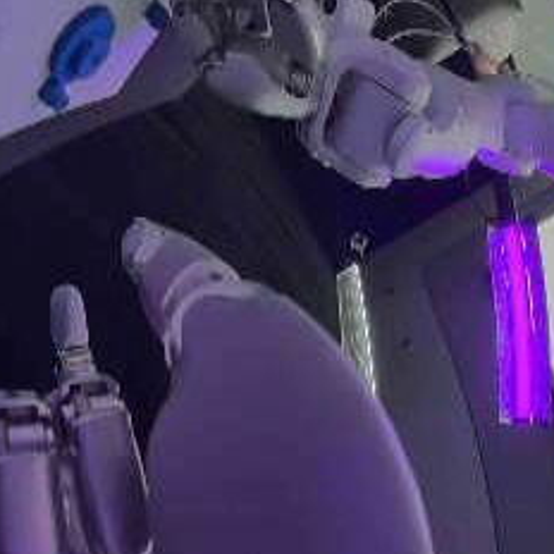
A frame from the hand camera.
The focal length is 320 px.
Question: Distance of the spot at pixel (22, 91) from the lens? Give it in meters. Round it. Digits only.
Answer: 0.18

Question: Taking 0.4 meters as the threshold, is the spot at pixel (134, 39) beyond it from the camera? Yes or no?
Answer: No

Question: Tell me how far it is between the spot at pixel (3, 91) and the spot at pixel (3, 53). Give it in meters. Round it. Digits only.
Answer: 0.04

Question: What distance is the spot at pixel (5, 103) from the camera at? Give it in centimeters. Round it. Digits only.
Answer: 17

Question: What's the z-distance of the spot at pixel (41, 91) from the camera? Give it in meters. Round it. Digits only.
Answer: 0.20

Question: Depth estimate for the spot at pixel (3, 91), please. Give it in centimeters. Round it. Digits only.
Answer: 16

